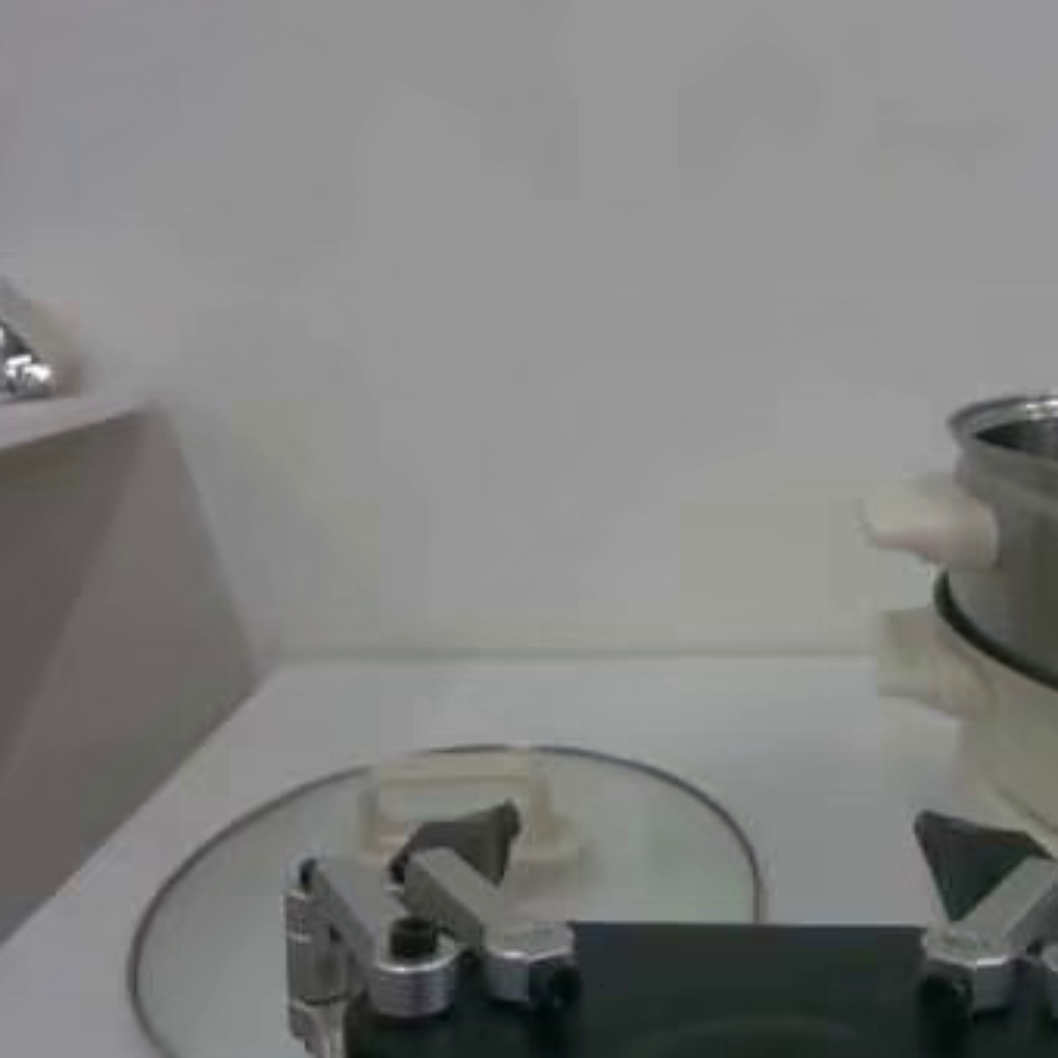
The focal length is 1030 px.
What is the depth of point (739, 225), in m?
0.68
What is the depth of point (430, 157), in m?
0.67
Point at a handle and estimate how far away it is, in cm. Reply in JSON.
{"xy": [922, 518], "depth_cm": 36.2}
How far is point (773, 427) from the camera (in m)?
0.72
